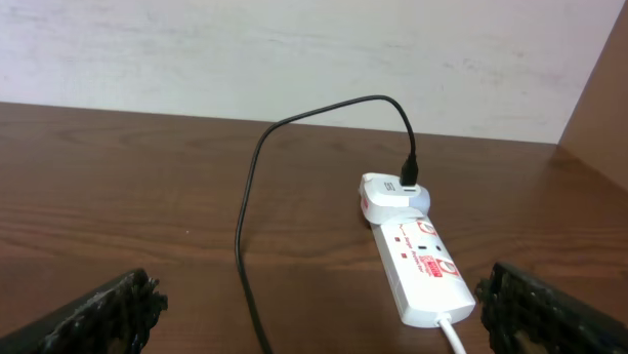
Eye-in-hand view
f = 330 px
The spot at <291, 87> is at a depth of 591 mm.
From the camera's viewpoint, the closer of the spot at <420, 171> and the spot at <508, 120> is the spot at <420, 171>.
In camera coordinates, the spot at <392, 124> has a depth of 643 mm.
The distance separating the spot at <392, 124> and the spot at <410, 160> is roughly 316 mm.
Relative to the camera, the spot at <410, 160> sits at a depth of 343 mm.
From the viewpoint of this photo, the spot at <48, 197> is 367 mm away.
